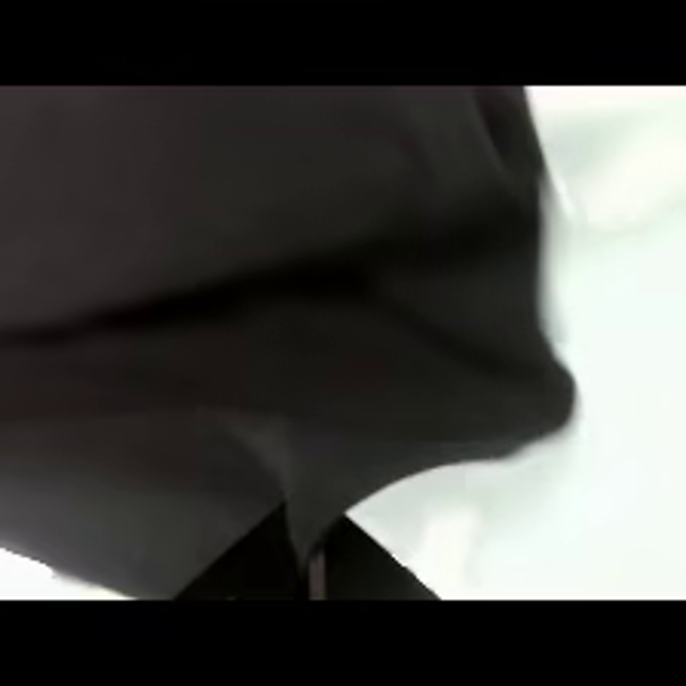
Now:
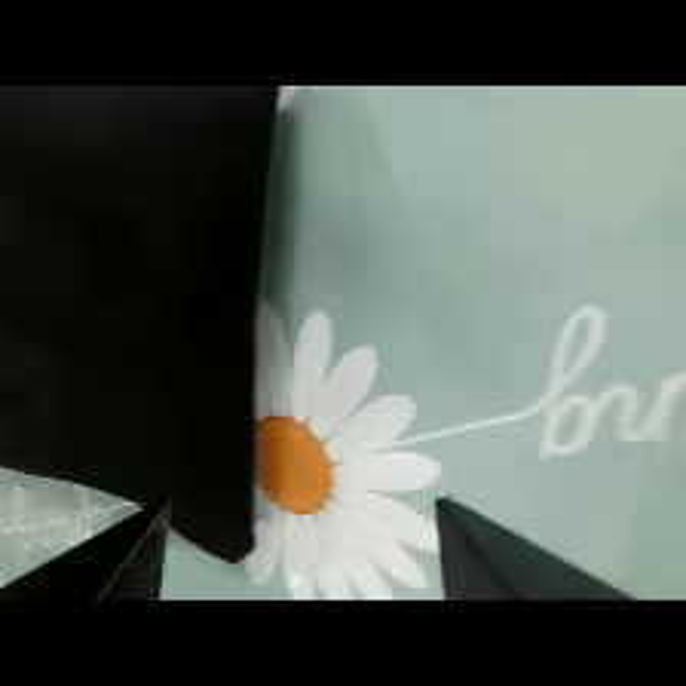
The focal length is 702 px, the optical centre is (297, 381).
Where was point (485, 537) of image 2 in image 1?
on the gripper
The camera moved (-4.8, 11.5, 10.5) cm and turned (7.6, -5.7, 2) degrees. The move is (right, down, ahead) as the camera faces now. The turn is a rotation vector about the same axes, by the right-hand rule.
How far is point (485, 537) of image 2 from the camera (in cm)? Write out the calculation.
Match in image 1: it moves with the camera, so can't triangulate
Depth ≈ 16.4 cm
